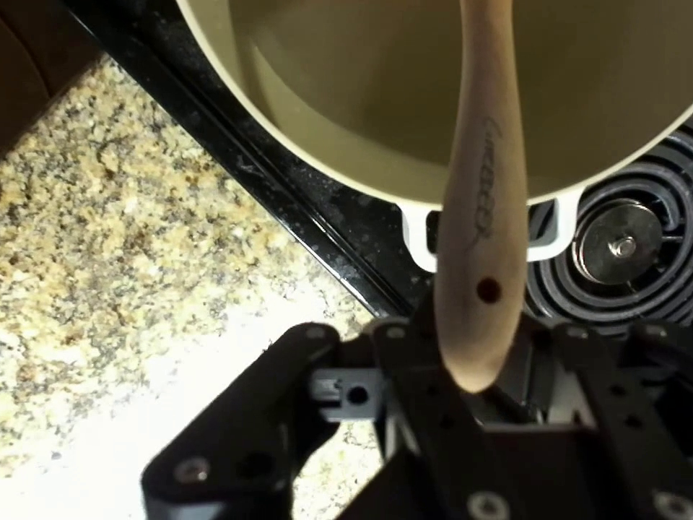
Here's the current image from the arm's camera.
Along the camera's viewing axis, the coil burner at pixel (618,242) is 14 inches out.
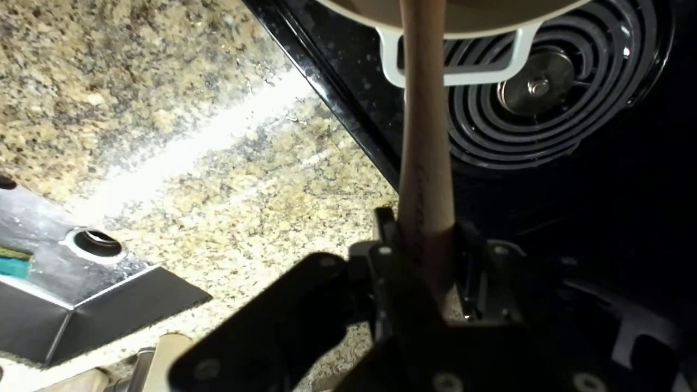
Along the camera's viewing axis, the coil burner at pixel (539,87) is 13 inches out.
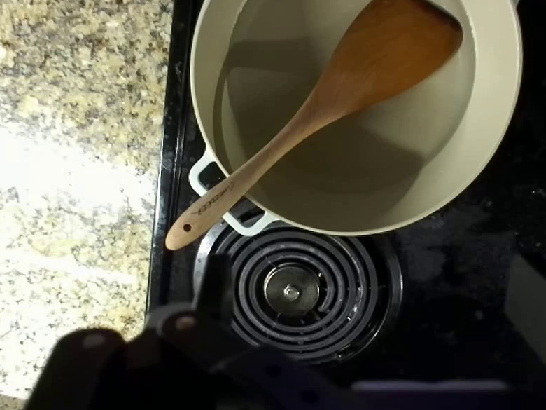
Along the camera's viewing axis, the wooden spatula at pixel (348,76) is 18 inches out.
